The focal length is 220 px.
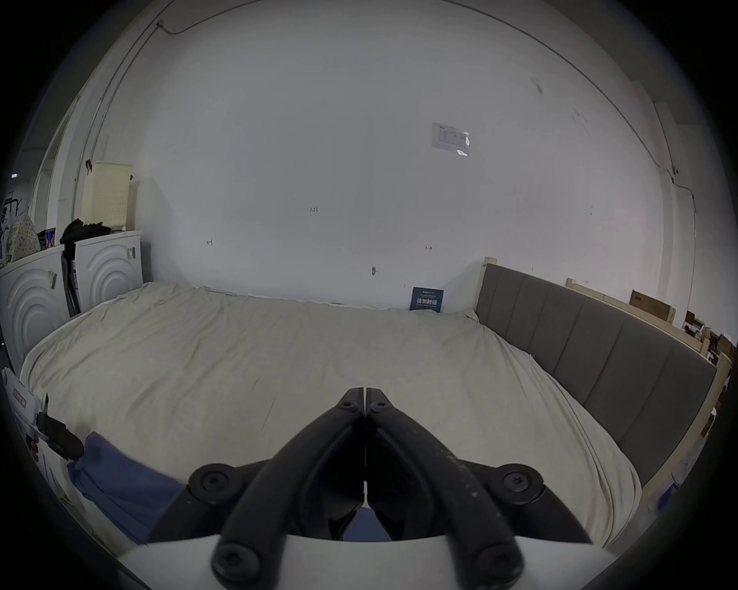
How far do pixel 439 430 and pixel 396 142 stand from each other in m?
1.201

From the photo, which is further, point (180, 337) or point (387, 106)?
point (387, 106)

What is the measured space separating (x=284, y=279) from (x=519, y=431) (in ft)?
3.819

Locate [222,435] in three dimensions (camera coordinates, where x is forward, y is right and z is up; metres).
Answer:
(0.283, -0.266, -0.255)

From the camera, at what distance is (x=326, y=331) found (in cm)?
75.8

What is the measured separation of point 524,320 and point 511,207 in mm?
751

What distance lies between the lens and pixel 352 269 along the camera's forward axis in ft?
3.653

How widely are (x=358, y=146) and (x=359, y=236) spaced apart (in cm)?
47.8

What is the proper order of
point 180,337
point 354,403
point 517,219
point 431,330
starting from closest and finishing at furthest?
point 354,403, point 180,337, point 431,330, point 517,219

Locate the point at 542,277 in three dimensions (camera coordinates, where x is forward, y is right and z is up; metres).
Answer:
(1.154, 1.160, 0.122)

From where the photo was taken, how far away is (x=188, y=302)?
0.778m

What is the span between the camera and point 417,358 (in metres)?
0.640

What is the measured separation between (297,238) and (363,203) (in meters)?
0.382

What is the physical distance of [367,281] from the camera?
1.133 meters

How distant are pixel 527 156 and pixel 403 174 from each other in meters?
0.854

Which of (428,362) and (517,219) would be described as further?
(517,219)

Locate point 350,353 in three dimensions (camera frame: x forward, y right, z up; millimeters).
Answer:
(631, -55, -173)

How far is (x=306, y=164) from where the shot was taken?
95.3cm

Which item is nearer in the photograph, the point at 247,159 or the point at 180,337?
the point at 180,337

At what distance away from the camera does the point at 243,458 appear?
0.258m

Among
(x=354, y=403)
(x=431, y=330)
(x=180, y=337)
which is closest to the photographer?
(x=354, y=403)

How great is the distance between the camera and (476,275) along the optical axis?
1.144 m

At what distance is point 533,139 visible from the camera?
2.948 ft
